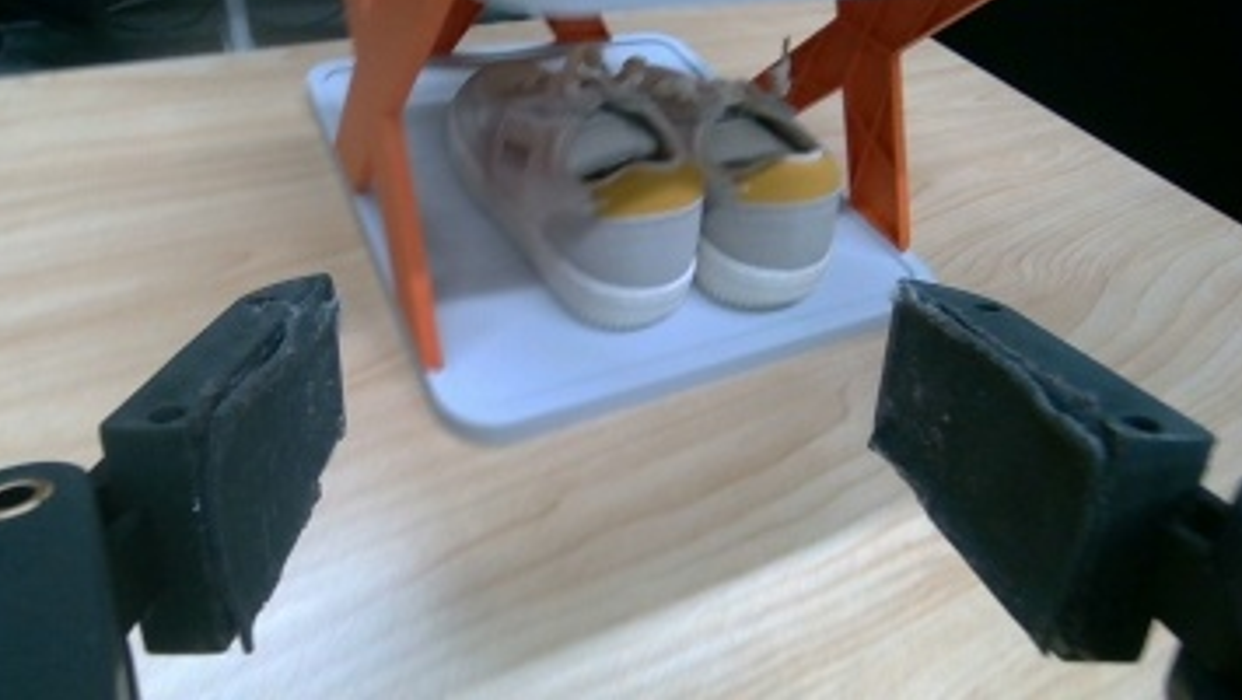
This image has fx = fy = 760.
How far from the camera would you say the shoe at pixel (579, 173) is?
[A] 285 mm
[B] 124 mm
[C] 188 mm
A

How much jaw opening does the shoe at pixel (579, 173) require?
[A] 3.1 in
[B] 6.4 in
A

